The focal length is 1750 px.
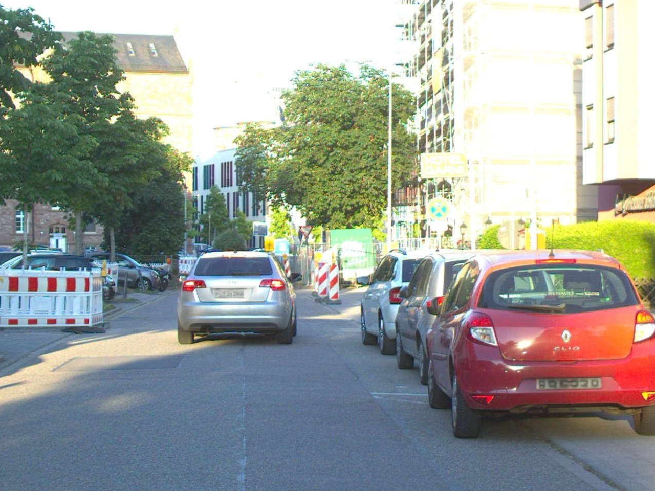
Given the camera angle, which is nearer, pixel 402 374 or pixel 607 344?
pixel 607 344

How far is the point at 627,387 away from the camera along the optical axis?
13.6 metres

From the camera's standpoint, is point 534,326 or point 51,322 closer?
point 534,326

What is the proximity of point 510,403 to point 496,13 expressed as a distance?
55.2 m

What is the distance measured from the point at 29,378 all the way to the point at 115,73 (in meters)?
34.9

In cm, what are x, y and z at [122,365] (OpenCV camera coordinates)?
(-262, 152, 2236)

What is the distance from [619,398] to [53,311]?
19.0 m

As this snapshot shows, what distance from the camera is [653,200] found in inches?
2127

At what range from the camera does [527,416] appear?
45.9 feet

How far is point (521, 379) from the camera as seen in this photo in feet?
44.5

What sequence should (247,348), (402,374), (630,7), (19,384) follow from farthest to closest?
(630,7) → (247,348) → (402,374) → (19,384)

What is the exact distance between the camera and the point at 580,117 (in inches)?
2748

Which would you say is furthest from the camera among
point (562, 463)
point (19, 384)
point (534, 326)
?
point (19, 384)

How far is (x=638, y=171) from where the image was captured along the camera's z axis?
51864 millimetres

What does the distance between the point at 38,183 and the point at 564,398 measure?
2873 cm

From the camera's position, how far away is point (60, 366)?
22.8m

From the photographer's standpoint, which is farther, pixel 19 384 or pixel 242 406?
pixel 19 384

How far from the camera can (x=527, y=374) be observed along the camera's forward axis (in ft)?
44.5

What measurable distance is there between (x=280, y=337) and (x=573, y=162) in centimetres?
4517

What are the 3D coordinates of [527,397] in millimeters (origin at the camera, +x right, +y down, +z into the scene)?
(1546, 1168, 13567)

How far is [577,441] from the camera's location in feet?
46.3

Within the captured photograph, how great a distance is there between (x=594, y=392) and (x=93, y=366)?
10.1m

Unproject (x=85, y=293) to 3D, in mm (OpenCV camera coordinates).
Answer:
(-4366, 864, 31519)
